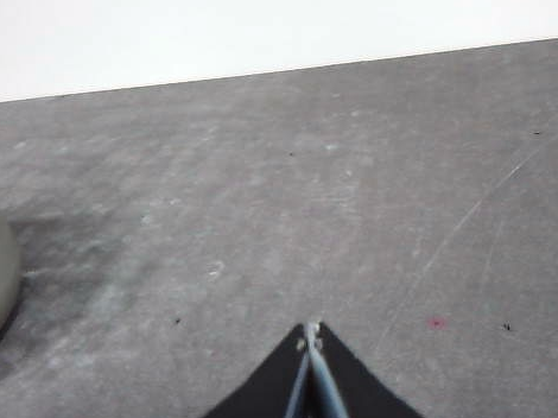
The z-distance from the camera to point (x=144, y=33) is 81 centimeters.
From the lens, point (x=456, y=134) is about 49 centimeters away.
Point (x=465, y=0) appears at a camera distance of 69 centimeters.
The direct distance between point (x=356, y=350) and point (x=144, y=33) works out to 66 centimeters.
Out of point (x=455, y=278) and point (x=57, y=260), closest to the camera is point (x=455, y=278).
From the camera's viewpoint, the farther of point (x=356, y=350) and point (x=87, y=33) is point (x=87, y=33).
